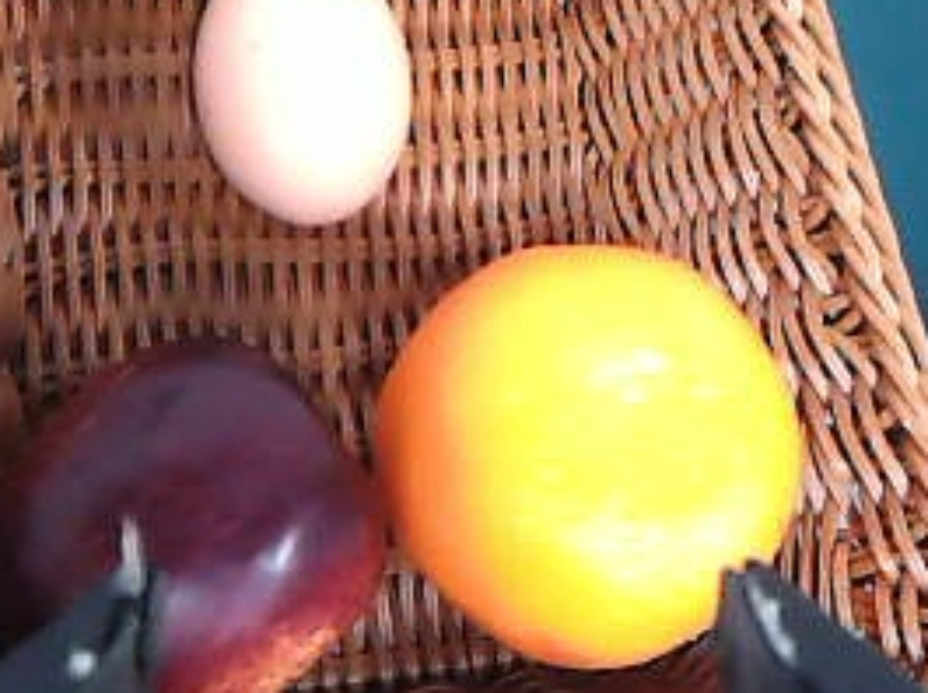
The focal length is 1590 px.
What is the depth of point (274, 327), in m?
0.328
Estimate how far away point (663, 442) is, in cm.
27.3
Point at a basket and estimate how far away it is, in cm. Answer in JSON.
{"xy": [26, 218], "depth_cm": 32.2}
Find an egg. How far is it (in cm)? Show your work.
Pixel: (295, 57)
Opposite edges: (194, 85), (407, 85)
Apparent size = 407 - 194 = 213 px
Physical size: about 4.2 cm
Depth = focal length * physical size / apparent size = 1590 * 4.2 / 213 = 31.4 cm
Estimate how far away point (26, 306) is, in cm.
31.6
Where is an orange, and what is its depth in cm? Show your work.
Pixel: (586, 411)
Opposite edges: (445, 592), (732, 305)
Apparent size = sqrt((732 - 445)^2 + (592 - 305)^2) = 406 px
Physical size: about 7.3 cm
Depth = focal length * physical size / apparent size = 1590 * 7.3 / 406 = 28.6 cm
